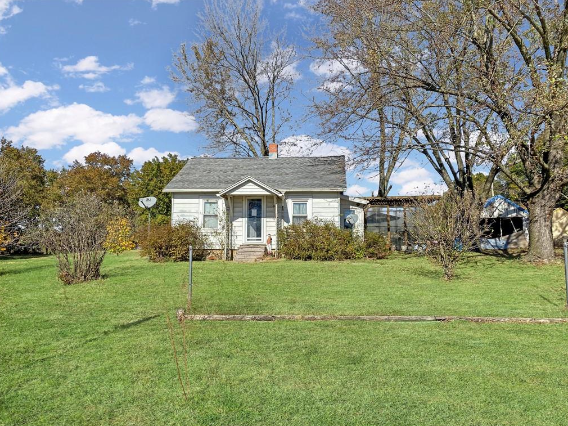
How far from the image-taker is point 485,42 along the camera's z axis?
12918 millimetres

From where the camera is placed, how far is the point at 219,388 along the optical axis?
11.6ft

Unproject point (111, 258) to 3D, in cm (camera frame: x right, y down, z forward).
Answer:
(-745, 196, 1659)

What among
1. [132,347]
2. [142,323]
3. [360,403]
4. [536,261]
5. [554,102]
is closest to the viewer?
[360,403]

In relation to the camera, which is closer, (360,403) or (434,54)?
(360,403)

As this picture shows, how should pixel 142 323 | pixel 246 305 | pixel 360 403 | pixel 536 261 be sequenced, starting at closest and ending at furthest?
pixel 360 403 < pixel 142 323 < pixel 246 305 < pixel 536 261

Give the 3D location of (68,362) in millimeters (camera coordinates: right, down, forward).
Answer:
(-2321, 1611, 4139)

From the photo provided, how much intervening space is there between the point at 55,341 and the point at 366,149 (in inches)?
518

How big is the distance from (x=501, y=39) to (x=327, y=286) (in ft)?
35.9

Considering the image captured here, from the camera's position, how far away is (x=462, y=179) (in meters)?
18.1

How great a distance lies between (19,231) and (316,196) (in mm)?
13663

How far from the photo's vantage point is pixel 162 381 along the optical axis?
12.0 feet

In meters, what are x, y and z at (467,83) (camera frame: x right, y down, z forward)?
(6.29, -4.45, 13.20)

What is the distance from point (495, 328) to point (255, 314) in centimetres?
362

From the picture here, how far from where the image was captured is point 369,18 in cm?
1417

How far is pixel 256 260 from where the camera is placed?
1555 centimetres

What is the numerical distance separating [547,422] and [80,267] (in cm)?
957

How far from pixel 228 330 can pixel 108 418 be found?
8.22 feet

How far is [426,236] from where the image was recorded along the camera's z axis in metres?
10.6

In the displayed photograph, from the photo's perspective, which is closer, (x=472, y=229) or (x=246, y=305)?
(x=246, y=305)

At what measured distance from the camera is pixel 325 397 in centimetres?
337

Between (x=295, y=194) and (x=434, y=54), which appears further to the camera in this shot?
(x=295, y=194)

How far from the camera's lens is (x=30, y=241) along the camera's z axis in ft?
38.1
